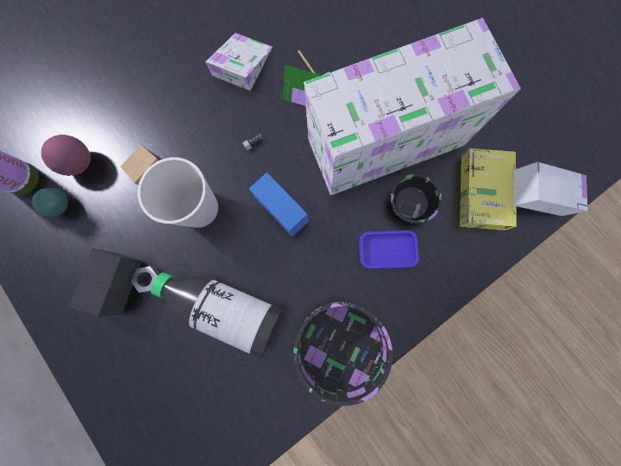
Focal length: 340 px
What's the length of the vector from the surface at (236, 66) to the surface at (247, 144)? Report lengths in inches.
5 inches

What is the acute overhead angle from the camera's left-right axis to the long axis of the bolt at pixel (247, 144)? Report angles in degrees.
35 degrees

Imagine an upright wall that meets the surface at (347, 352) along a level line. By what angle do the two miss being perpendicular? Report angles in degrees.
0 degrees

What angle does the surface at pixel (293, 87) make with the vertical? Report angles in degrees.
31 degrees

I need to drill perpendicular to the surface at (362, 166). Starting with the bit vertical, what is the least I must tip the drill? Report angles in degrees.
90 degrees

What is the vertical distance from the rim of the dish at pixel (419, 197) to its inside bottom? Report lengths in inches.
1 inch

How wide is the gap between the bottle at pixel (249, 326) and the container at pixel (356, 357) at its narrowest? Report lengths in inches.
1 inch

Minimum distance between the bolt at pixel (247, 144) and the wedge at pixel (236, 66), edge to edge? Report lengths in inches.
3 inches

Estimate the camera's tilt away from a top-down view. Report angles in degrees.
10 degrees

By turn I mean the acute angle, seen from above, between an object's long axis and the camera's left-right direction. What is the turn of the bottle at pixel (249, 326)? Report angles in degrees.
23 degrees

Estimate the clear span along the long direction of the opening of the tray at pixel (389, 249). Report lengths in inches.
3 inches

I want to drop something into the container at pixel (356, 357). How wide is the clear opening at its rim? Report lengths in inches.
4 inches

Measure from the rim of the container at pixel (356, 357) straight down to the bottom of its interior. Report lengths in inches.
2 inches

